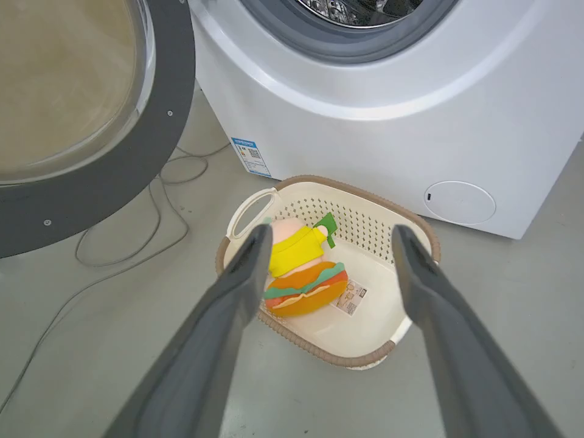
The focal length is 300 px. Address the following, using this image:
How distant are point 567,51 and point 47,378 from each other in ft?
3.019

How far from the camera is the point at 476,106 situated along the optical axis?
13.31 inches

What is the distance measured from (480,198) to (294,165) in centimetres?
35.9

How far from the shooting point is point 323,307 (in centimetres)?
51.8

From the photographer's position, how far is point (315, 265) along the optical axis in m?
0.489

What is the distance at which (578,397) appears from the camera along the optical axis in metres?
0.349

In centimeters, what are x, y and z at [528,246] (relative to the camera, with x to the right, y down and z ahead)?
(42.3, 4.9, 48.9)

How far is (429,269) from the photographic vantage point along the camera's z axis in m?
0.089

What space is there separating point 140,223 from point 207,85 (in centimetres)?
41.8

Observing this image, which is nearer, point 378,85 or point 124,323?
point 378,85

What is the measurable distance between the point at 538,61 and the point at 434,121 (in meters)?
0.132

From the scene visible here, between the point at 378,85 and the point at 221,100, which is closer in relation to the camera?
the point at 378,85

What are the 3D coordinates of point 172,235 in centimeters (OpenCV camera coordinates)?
(-28.4, 3.8, 75.2)

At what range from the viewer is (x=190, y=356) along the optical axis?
0.218 ft

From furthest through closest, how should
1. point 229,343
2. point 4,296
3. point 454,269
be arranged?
point 4,296 > point 454,269 > point 229,343

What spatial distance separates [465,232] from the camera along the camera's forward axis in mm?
537

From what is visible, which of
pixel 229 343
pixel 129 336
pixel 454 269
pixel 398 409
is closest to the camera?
pixel 229 343

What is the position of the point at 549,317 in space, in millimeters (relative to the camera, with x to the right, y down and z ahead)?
(397, 153, 415)

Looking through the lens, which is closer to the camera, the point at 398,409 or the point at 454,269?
the point at 398,409

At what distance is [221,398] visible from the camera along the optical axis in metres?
0.070

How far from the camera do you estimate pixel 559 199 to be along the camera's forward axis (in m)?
0.522

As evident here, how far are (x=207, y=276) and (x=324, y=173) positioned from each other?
321 mm

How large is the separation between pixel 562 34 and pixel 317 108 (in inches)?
12.66
